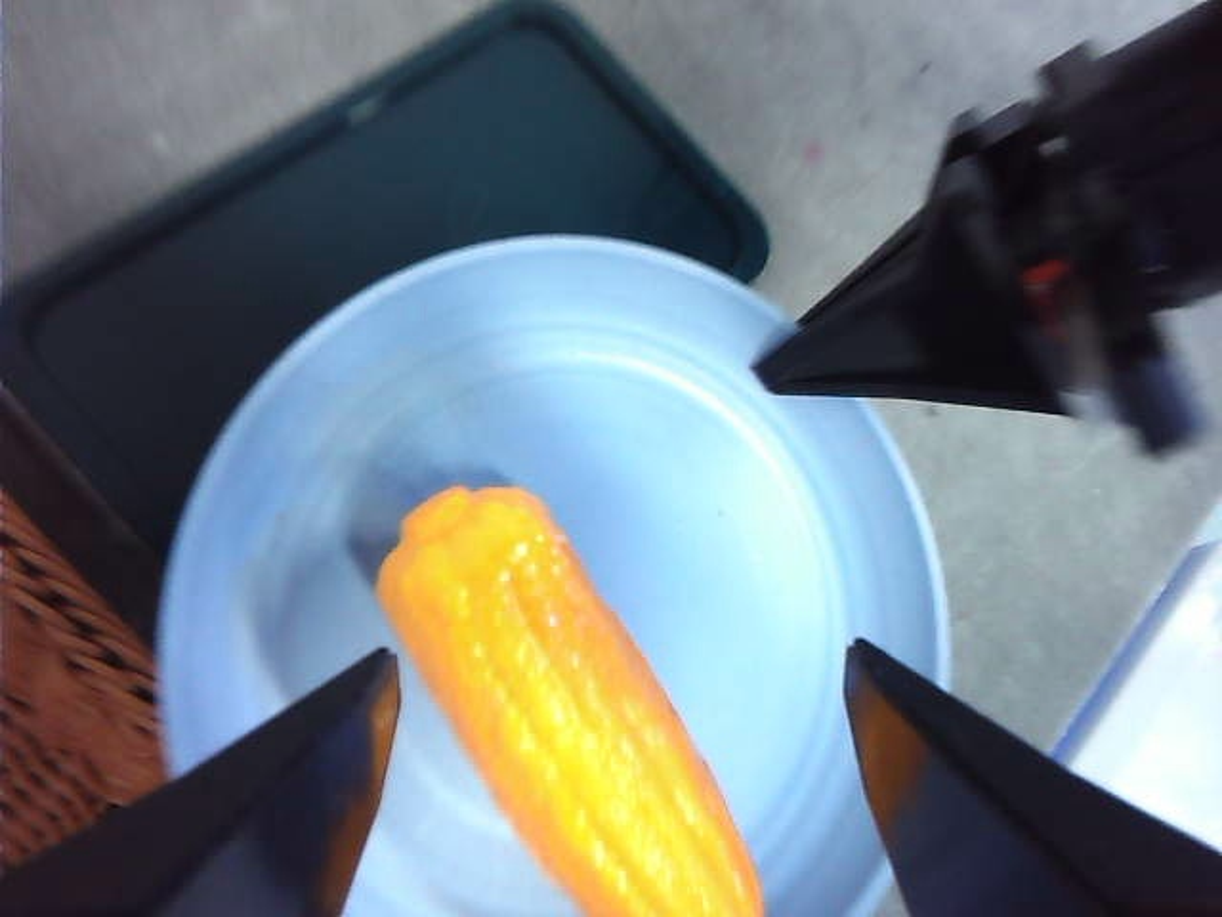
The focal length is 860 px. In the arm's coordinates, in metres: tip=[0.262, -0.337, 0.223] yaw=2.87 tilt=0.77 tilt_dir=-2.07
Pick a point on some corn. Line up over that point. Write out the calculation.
Corn: pixel (556, 709)
Going straight down, the gripper lands at: (549, 728)
Error right in the picture: about 0.001 m
Error up in the picture: about 0.003 m
Picture right, in the arm's axes = (cos(yaw), sin(yaw)) = (cos(2.87), sin(2.87)) = (-0.963, 0.268)
Picture up, in the arm's axes = (-sin(yaw), cos(yaw)) = (-0.268, -0.963)
Move = error right * picture right + error up * picture up = 0.001 * (-0.963, 0.268) + 0.003 * (-0.268, -0.963) = (-0.002, -0.003) m
Target = tip + move = (0.262, -0.337) + (-0.002, -0.003) = (0.260, -0.340) m
Length of the move = sqrt((-0.002)^2 + (-0.003)^2) = 0.004 m
Lined up already (within 0.02 m)? 0.004 < 0.02, so yes
